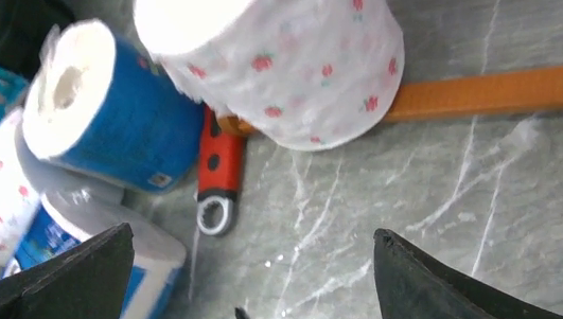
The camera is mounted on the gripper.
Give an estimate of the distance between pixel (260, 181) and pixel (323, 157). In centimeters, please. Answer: 5.4 cm.
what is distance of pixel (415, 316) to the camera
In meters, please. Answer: 0.104 m.
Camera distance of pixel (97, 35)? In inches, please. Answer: 13.2 in.
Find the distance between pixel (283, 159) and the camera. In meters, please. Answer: 0.335 m.
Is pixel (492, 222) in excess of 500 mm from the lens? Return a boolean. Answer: False
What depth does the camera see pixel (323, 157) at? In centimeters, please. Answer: 31.7 cm.
